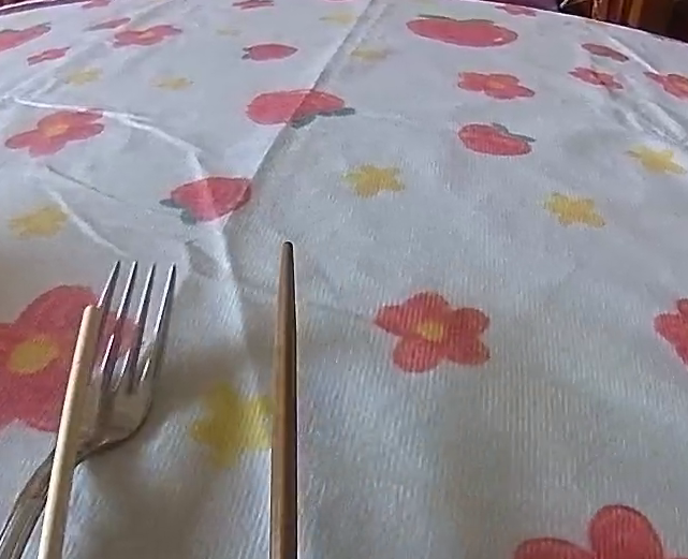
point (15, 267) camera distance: 0.225 m.
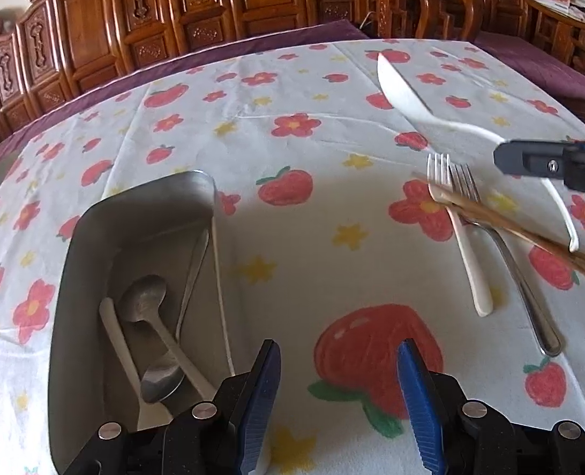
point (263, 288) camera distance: 0.225 m.
